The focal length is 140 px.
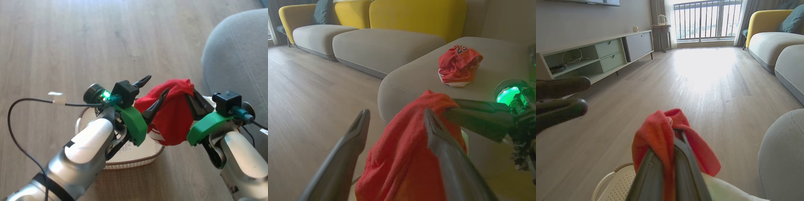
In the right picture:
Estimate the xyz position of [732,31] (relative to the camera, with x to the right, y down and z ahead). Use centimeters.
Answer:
(146.0, -161.8, 319.7)

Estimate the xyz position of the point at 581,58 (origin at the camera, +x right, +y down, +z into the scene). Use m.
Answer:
(-0.910, -0.437, 1.396)

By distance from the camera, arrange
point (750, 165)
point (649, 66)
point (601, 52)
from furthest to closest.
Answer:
1. point (649, 66)
2. point (601, 52)
3. point (750, 165)

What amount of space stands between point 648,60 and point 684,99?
1.694 m

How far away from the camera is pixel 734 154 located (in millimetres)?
693

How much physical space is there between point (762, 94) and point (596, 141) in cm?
133.2

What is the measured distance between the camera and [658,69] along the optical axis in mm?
2091

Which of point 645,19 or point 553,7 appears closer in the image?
point 553,7

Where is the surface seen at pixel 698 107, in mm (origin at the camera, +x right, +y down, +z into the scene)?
(226, 58, 1087)

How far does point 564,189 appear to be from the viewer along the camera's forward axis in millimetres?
604

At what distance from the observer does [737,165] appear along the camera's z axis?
2.100ft

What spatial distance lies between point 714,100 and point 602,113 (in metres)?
0.944

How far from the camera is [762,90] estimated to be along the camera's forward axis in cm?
122.3

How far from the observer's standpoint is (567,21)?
1379 millimetres

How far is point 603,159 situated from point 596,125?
0.362 meters

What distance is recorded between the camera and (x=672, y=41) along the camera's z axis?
3.381 m

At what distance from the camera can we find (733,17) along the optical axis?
10.038 feet

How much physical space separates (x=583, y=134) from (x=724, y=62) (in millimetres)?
2004

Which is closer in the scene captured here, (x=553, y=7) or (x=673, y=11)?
(x=553, y=7)

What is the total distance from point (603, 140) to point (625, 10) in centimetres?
224.2

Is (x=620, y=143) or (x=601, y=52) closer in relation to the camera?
(x=620, y=143)

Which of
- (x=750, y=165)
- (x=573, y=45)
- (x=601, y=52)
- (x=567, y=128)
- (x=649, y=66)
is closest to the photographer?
(x=750, y=165)

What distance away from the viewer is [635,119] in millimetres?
1021
